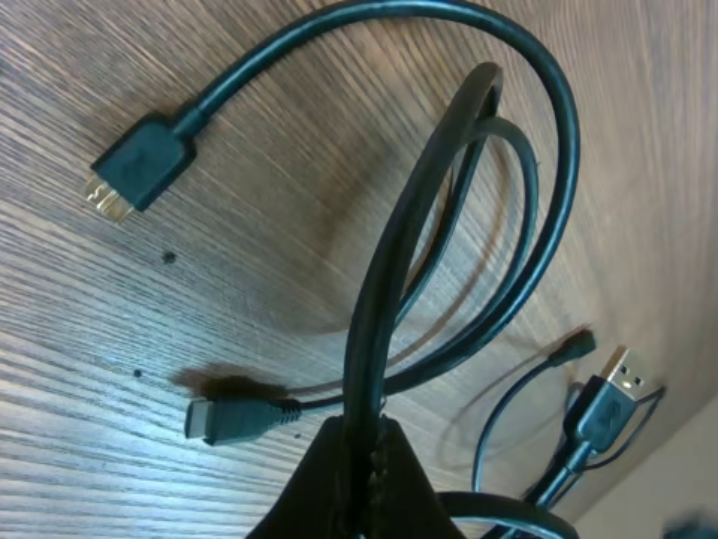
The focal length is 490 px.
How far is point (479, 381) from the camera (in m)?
0.306
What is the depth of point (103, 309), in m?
0.145
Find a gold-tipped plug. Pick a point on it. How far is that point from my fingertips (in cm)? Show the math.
Where the fingertips would meet: pixel (359, 443), depth ≈ 9.5 cm
Gold-tipped plug: pixel (102, 195), depth ≈ 12.5 cm
Ahead = object depth − fingertip depth = 12.5 − 9.5 = 3.0 cm
Right of the fingertips ≈ -6.7 cm
Down from the fingertips ≈ -5.3 cm
Distance = √(ahead² + right² + down²) = √(3.0² + (-6.7)² + (-5.3)²) = 9.1 cm
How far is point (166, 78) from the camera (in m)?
0.118
